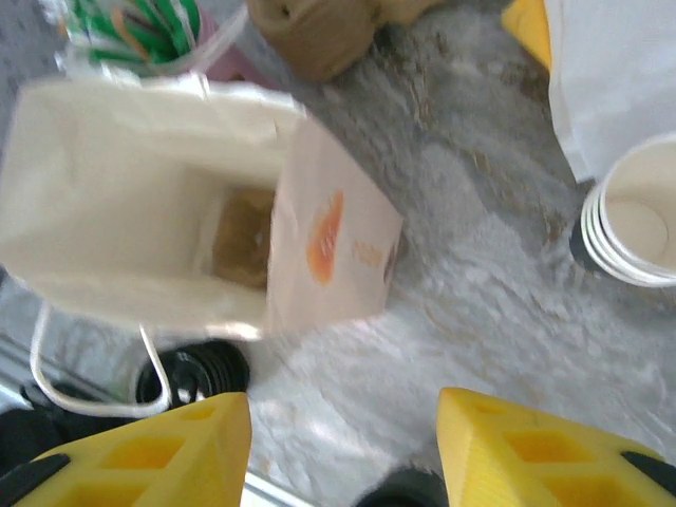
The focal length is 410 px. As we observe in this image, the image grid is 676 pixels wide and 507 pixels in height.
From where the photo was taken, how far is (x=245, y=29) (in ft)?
1.807

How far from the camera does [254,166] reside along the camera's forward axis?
335 millimetres

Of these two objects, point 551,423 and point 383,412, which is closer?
point 551,423

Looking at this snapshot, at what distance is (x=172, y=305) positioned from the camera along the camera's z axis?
25.7cm

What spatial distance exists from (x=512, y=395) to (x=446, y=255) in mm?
152

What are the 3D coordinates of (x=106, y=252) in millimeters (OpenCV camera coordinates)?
(-195, -1, 342)

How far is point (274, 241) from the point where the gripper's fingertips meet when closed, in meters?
0.113

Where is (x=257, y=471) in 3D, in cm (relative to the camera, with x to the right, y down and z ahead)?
(-9.4, 24.9, 46.9)

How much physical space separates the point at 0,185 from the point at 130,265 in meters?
0.126

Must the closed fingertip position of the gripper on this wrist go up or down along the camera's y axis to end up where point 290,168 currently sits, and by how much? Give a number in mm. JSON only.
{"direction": "up", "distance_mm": 77}

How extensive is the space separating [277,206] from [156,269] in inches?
10.44

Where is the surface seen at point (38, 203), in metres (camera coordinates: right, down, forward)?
(-0.208, -0.035, 0.282)

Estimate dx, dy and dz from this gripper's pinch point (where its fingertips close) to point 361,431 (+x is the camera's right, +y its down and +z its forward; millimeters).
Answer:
(23, 154, 346)

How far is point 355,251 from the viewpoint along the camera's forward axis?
300 mm

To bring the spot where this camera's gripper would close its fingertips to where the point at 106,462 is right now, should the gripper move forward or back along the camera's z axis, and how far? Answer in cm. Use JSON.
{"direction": "back", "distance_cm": 2.9}

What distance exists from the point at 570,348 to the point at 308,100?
0.397 meters

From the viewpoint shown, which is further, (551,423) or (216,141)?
(216,141)

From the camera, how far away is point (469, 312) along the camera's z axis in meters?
0.421

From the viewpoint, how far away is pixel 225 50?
409 millimetres

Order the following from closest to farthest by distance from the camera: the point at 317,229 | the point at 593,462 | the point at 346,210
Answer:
1. the point at 593,462
2. the point at 317,229
3. the point at 346,210

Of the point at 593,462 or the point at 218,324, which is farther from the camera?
the point at 218,324

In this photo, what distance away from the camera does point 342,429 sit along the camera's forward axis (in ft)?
1.463

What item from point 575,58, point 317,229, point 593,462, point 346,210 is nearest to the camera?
point 593,462

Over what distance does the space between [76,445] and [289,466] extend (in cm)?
44.2

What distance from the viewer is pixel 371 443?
17.11 inches

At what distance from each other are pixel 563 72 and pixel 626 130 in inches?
2.96

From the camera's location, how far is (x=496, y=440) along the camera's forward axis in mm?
66
